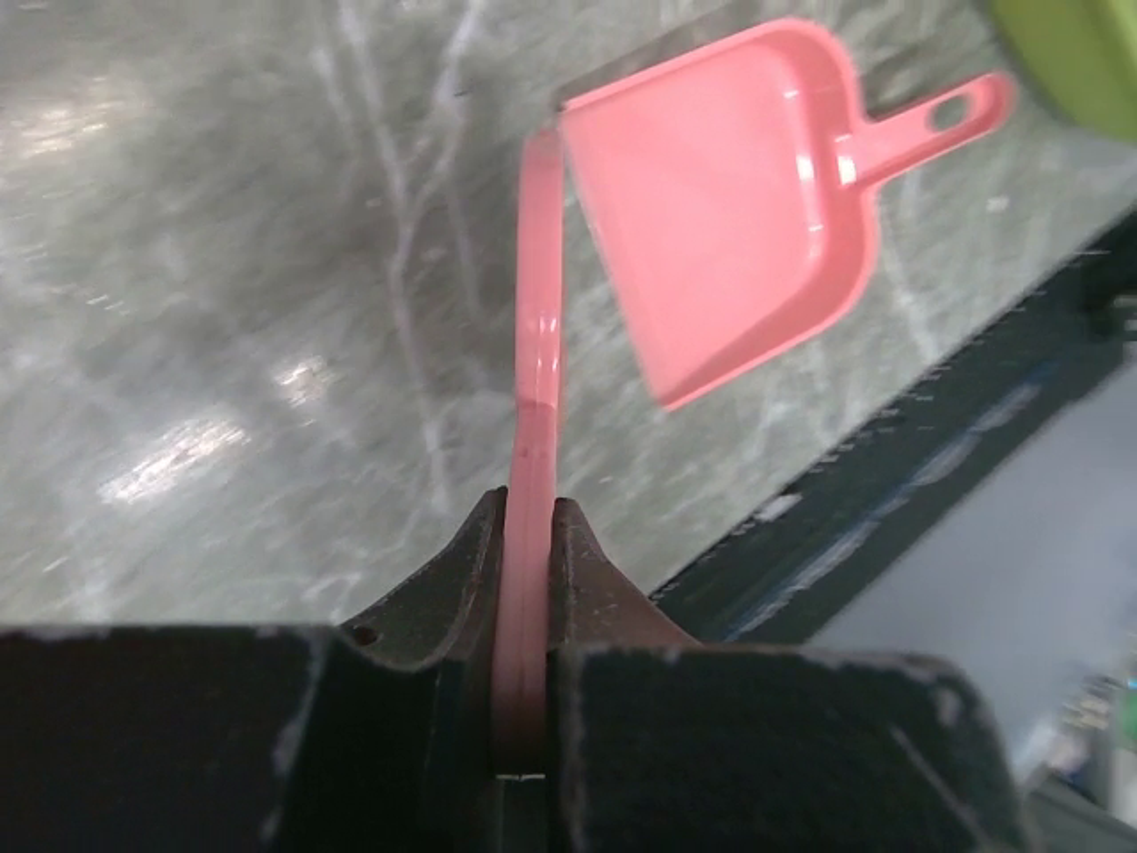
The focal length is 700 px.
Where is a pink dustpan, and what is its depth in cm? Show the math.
Location: (732, 164)
Edge pixels: (605, 260), (1011, 99)
Apparent span = √((1011 − 605)² + (260 − 99)²) = 437 px
Physical span ≈ 20.5 cm
Depth = focal length × physical span / apparent span = 700 × 20.5 / 437 = 32.8 cm
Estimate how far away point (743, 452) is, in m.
0.380
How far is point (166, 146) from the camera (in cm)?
21.7
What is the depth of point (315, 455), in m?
0.271
